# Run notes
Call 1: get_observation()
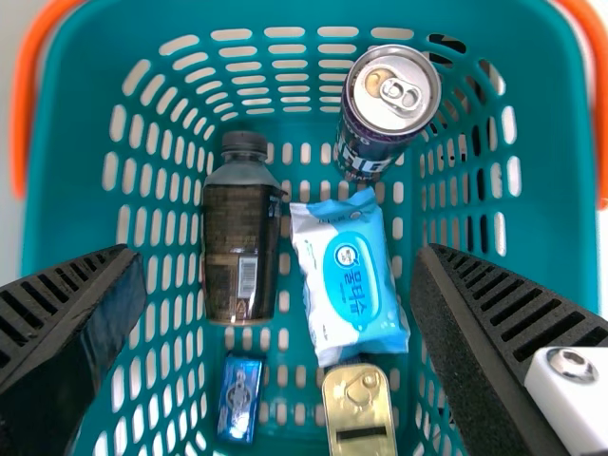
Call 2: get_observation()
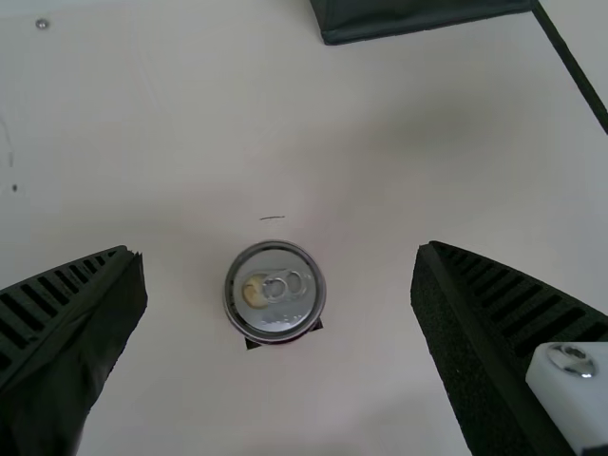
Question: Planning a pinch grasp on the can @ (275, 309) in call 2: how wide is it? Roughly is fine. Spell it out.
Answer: four inches

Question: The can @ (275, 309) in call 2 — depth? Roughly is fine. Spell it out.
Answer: thirteen inches

